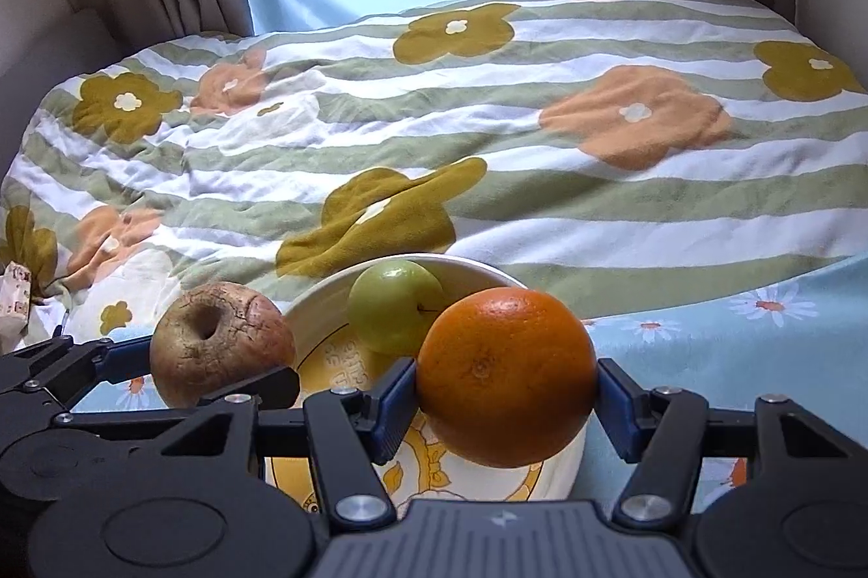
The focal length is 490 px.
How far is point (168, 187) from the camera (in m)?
0.833
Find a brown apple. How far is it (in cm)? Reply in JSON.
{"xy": [219, 344], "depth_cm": 17.5}
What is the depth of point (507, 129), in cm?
73.3
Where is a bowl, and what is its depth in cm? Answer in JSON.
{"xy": [320, 302], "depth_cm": 29.2}
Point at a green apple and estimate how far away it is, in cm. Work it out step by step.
Location: (391, 305)
Edges: (366, 348), (420, 265)
Apparent size = √((420 - 366)² + (348 - 265)²) = 99 px
True size ≈ 5.6 cm
Distance = focal length · true size / apparent size = 490 · 5.6 / 99 = 27.7 cm
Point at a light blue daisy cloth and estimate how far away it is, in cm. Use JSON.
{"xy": [821, 334], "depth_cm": 25.2}
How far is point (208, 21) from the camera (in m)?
1.246
